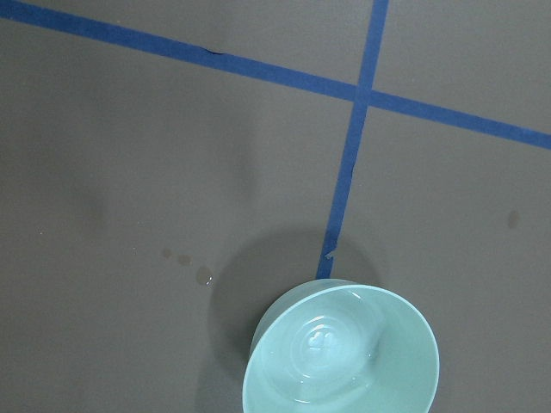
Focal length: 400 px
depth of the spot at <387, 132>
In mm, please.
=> That's 259 mm.
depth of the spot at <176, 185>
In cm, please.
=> Depth: 23.9 cm.
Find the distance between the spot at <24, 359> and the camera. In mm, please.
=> Approximately 240 mm.
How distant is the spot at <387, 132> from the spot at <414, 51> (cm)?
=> It's about 5.3 cm.
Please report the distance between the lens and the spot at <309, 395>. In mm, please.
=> Approximately 275 mm.
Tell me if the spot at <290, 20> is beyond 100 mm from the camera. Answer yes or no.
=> yes
